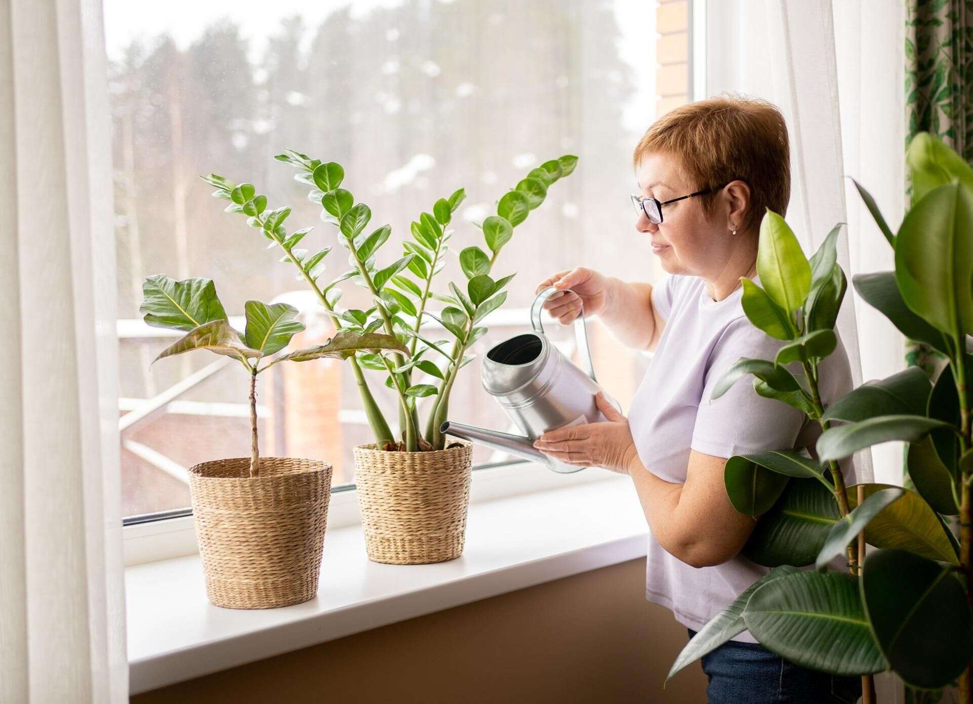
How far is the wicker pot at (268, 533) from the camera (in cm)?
100.8
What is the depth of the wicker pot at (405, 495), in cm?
120.1
